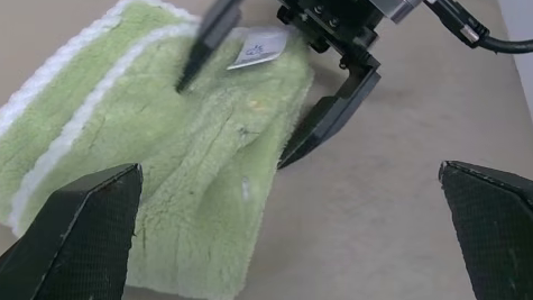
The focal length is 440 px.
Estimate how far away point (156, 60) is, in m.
0.212
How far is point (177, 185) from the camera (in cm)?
17.3
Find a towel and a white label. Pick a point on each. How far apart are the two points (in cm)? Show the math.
Towel: at (101, 107), depth ≈ 18.8 cm
White label: at (264, 45), depth ≈ 22.7 cm
Gap across the image ≈ 7.8 cm
Depth gap = 22.7 − 18.8 = 3.9 cm
Straight-line distance = √(gap across the image² + depth gap²) = √(7.8² + 3.9²) = 8.7 cm
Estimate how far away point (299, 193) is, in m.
0.214
